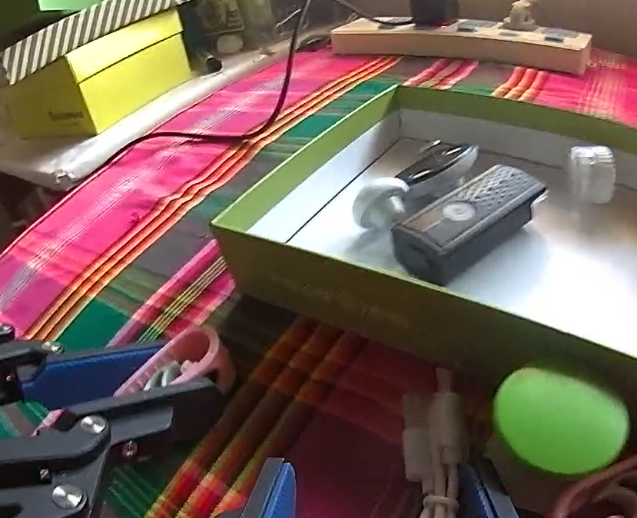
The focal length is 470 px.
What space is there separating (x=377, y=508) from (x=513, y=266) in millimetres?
106

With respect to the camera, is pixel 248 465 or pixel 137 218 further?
pixel 137 218

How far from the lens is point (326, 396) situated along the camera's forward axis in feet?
0.478

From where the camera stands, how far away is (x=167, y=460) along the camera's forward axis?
0.458 ft

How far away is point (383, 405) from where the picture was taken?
0.139m

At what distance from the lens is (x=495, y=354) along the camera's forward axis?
12.2cm

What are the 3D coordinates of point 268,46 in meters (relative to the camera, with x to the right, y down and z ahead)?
(-0.069, -0.276, 0.565)

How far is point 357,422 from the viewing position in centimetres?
13.6

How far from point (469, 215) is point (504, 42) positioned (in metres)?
0.288

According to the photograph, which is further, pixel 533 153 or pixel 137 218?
pixel 137 218

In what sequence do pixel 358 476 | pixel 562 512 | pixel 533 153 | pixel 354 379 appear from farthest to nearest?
pixel 533 153 → pixel 354 379 → pixel 358 476 → pixel 562 512

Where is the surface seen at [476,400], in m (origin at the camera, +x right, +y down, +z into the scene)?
(0.047, 0.041, 0.131)

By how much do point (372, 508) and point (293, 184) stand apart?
13.4 centimetres

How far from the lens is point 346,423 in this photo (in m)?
0.137

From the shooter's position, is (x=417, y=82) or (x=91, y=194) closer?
(x=91, y=194)

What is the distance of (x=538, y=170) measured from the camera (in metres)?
0.219

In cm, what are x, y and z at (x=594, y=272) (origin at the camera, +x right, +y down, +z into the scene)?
(10.6, 0.1, 16.1)

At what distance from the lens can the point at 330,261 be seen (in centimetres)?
14.1

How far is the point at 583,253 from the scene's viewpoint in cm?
17.0

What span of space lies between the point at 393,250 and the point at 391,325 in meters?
0.054

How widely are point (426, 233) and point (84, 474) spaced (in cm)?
12.9

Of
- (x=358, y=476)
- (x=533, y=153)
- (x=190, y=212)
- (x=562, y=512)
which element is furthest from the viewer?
(x=190, y=212)

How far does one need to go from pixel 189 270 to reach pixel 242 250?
61 mm
